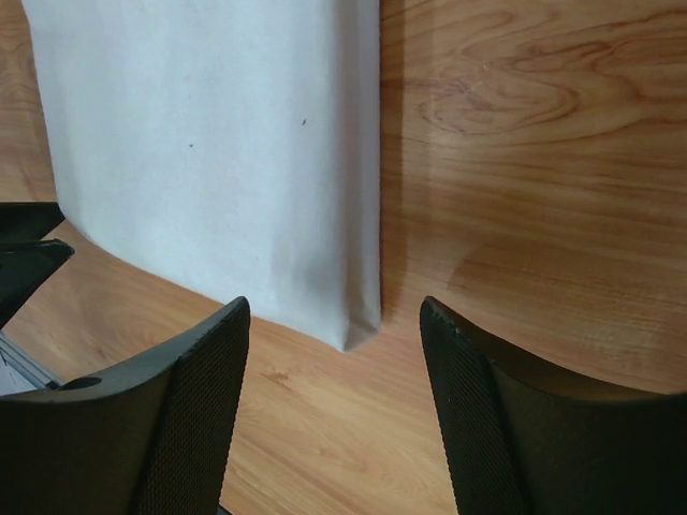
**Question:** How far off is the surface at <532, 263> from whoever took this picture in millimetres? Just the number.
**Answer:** 135

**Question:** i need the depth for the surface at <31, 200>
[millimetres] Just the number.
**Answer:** 366

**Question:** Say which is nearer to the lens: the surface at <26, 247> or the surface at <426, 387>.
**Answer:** surface at <426, 387>

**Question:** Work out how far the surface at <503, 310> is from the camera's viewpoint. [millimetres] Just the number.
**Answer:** 147

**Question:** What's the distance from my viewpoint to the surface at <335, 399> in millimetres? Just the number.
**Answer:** 222

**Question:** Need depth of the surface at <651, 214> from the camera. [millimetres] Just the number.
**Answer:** 111

